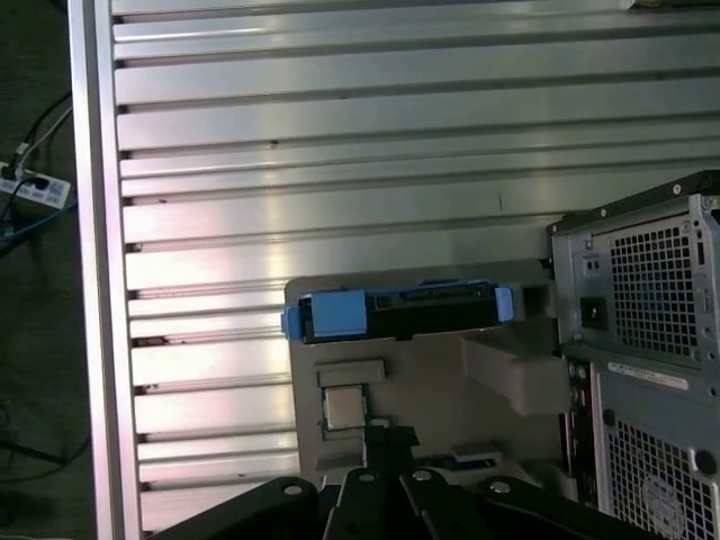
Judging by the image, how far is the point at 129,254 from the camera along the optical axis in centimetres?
37.4

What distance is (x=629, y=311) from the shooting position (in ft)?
0.98

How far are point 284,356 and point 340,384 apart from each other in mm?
54

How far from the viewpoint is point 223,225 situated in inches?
14.89

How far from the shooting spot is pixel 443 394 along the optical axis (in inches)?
14.50

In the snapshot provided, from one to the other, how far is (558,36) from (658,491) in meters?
0.36

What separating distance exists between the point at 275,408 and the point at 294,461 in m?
0.05

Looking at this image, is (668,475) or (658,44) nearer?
(668,475)

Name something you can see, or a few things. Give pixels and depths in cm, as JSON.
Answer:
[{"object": "edge rail", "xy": [96, 282], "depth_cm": 37.2}, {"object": "disk", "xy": [394, 312], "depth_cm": 22.2}, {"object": "small square chip", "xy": [343, 406], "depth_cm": 35.6}, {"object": "slatted metal table", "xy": [339, 147], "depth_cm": 38.4}]

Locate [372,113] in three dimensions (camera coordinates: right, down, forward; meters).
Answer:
(0.013, -0.140, 0.385)

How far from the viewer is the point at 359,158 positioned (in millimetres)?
384

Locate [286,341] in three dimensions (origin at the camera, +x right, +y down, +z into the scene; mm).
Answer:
(-60, 55, 375)

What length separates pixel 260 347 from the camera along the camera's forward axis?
374mm

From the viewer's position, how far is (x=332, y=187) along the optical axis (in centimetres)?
38.3

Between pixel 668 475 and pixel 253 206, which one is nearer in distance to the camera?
pixel 668 475

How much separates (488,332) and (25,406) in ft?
4.20

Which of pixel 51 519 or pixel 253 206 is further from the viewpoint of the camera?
pixel 51 519

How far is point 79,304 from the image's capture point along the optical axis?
1160 mm
